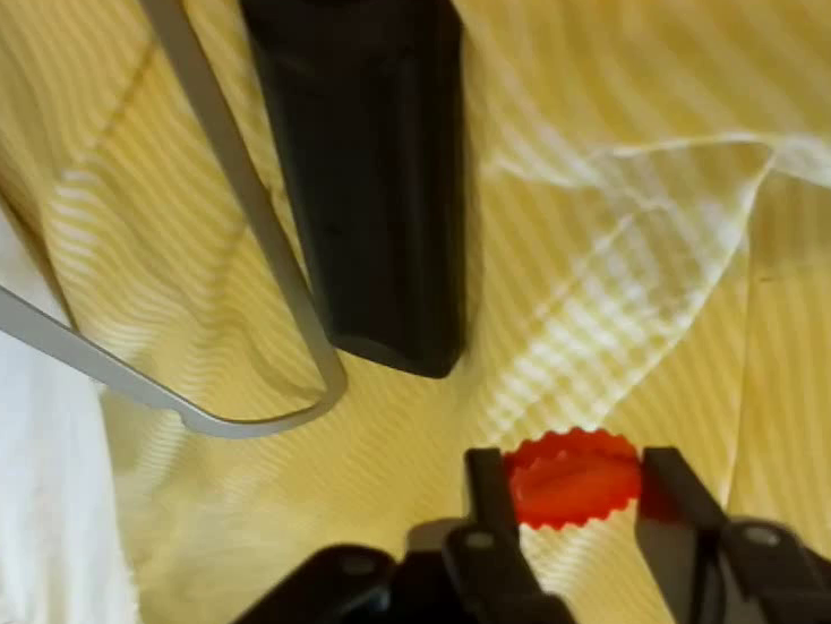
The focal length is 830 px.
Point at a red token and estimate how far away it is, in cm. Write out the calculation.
Pixel: (572, 469)
Edge pixels: (566, 433), (582, 524)
Size in the image = √((582 - 566)² + (524 - 433)²) = 92 px
Physical size ≈ 1.9 cm
Distance from the camera = focal length · physical size / size in the image = 830 · 1.9 / 92 = 17.1 cm
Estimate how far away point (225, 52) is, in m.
0.233
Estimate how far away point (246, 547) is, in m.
0.584
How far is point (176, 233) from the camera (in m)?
0.297
